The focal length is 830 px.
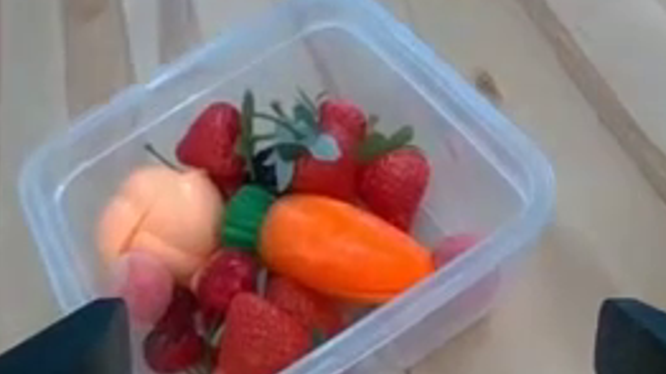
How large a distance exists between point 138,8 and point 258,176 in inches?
8.41

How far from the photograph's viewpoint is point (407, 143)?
35.2 cm

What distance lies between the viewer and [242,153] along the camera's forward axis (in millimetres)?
354

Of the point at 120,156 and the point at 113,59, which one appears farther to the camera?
the point at 113,59

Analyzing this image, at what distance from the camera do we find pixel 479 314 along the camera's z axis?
319 millimetres

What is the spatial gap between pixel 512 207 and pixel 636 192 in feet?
0.255

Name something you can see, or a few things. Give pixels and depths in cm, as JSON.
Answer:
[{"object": "peach-coloured fruit", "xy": [156, 214], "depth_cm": 34.0}, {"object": "orange carrot", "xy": [339, 242], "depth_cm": 31.9}]

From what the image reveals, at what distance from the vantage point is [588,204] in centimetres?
34.2

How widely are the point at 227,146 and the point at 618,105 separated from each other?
174 mm

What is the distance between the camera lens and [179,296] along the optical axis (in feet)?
1.106

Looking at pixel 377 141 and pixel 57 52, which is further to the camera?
pixel 57 52

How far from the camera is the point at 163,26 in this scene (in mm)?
496

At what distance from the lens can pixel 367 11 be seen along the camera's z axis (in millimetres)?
351

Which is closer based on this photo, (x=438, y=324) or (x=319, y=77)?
(x=438, y=324)

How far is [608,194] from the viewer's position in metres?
0.343

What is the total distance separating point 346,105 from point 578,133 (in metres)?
0.103

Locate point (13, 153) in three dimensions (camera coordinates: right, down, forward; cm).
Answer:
(-18.0, -1.9, 45.9)

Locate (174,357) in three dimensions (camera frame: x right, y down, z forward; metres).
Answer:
(-0.062, 0.066, 0.318)
